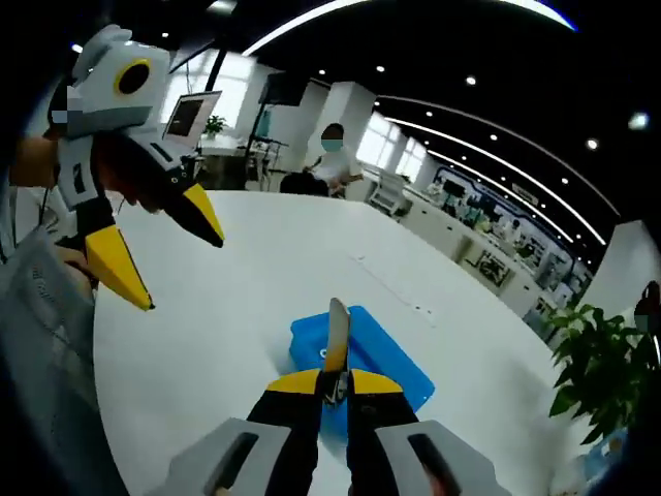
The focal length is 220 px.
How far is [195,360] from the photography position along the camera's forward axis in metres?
0.201

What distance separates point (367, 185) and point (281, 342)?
9.834 ft

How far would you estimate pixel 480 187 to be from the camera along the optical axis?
15.275 ft

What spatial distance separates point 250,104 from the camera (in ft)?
10.222

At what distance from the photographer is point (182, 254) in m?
0.336

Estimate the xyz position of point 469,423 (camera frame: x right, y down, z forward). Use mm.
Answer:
(219, 258, 227)

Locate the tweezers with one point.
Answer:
(338,329)

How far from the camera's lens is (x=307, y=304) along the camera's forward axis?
1.180 ft

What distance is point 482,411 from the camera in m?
0.249

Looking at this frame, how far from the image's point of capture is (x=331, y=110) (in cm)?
312.9

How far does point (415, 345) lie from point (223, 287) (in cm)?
34.7

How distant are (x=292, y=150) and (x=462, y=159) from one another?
425.2 cm

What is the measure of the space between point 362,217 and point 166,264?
762mm

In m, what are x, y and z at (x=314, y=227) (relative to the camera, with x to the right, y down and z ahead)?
(-0.056, -0.103, 0.639)

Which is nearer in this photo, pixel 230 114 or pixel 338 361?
pixel 338 361

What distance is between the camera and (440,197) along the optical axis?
441.2 cm

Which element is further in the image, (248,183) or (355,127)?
(355,127)

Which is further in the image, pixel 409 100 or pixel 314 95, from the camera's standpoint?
pixel 314 95
